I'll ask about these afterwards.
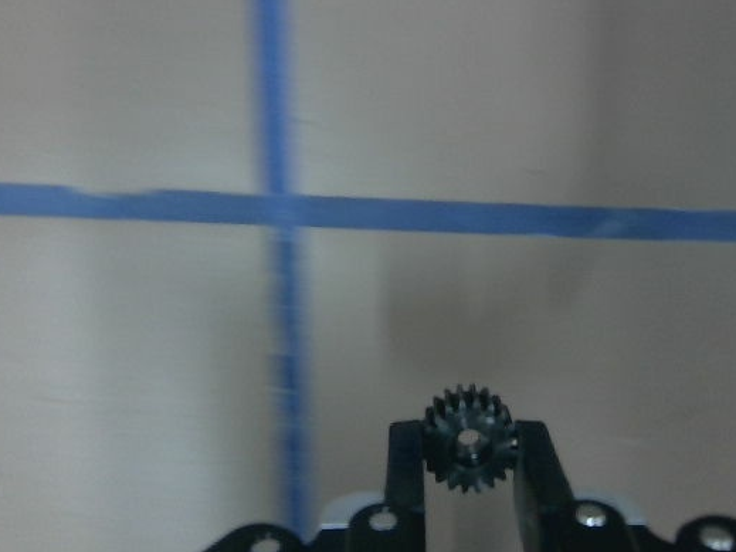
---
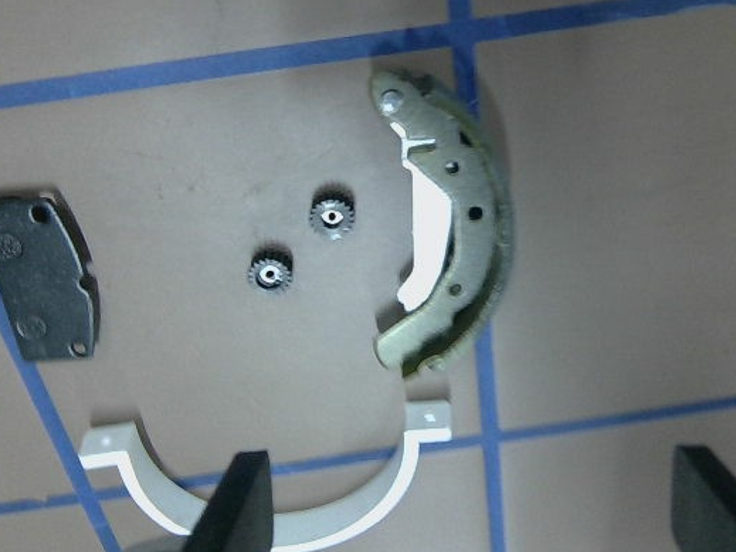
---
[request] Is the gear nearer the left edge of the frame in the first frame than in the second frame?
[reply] no
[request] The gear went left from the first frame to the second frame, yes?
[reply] yes
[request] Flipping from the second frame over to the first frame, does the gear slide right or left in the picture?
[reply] right
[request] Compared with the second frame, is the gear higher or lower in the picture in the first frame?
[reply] lower
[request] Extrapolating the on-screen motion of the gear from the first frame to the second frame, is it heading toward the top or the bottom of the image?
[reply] the top
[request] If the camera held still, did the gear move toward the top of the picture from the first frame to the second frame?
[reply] yes
